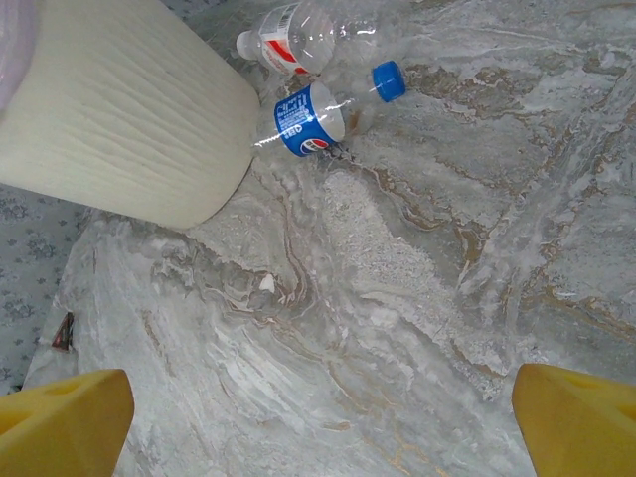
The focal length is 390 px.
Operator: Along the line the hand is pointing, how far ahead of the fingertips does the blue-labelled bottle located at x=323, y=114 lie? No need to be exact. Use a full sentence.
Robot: The fingertips would come level with the blue-labelled bottle located at x=323, y=114 after a forward move of 28 cm.
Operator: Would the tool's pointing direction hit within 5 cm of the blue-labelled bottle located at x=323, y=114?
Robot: Yes
